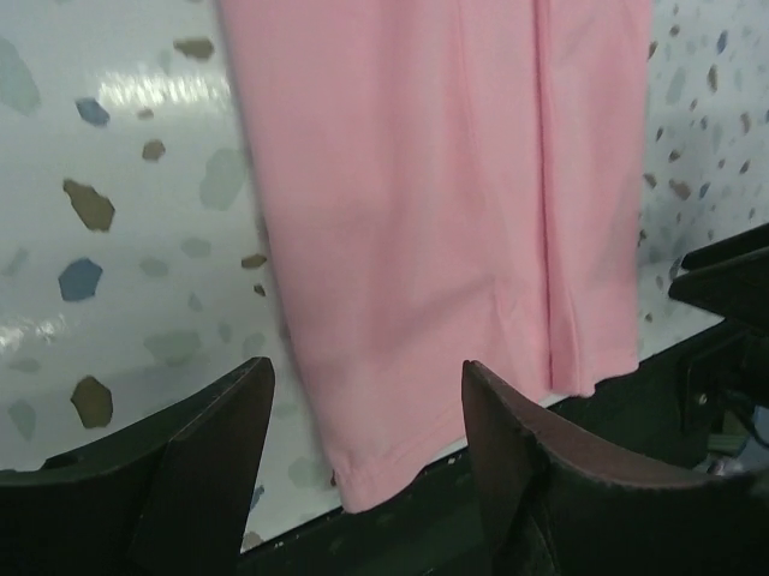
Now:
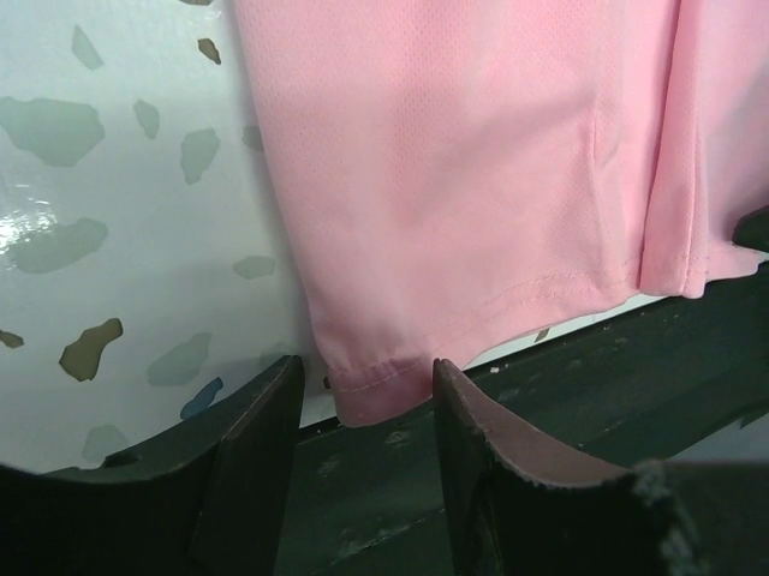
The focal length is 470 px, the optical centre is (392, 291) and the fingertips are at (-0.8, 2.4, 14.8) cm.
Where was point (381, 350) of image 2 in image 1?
[369, 453]
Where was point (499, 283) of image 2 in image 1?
[446, 401]
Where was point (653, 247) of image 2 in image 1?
[556, 360]
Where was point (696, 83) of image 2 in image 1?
[564, 255]
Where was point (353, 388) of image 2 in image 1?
[352, 482]
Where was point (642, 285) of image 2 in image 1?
[554, 386]
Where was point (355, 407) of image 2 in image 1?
[354, 497]
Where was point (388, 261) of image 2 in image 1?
[370, 397]
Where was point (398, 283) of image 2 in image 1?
[377, 410]
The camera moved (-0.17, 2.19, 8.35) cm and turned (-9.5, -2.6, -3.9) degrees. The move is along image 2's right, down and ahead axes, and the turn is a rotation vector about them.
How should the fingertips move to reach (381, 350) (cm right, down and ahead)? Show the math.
Match in image 1: (369, 453)
Lens distortion: small, but there's too little parallax to triangulate reliably
Depth by eye ≈ 14.4 cm
Right of the camera = (x - centre x) · depth / focal length = (381 - 392) · 14.4 / 470 = -0.3 cm
Down from the camera = (y - centre y) · depth / focal length = (350 - 291) · 14.4 / 470 = 1.8 cm
From the fingertips = (right, down, depth) - fingertips = (-0.3, 1.8, 14.4) - (-0.8, 2.4, 14.8) = (0.5, -0.6, -0.4) cm
Between the fingers? yes
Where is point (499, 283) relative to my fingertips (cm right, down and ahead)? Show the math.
Match in image 1: (446, 401)
Lens distortion: small
With the camera's turn undone = (446, 401) rotated by (9.5, 2.6, 3.9) degrees = (461, 326)
Disparity in y = 326 - 283 = 43 px
Pixels from centre = 326 - 291 = 35 px
Depth = (focal length · move down - pixels from centre · move ahead) / disparity = (470 · 2.19 - 35 · 8.35) / 43 = (1029.3 - 292.25) / 43 = 737.05 / 43 = 17.1 cm
Right of the camera = (x - centre x) · depth / focal length = (499 - 392) · 17.1 / 470 = 3.9 cm
Down from the camera = (y - centre y) · depth / focal length = (283 - 291) · 17.1 / 470 = -0.3 cm
From the fingertips = (right, down, depth) - fingertips = (3.9, -0.3, 17.1) - (-0.8, 2.4, 14.8) = (4.7, -2.7, 2.3) cm
Between the fingers? no
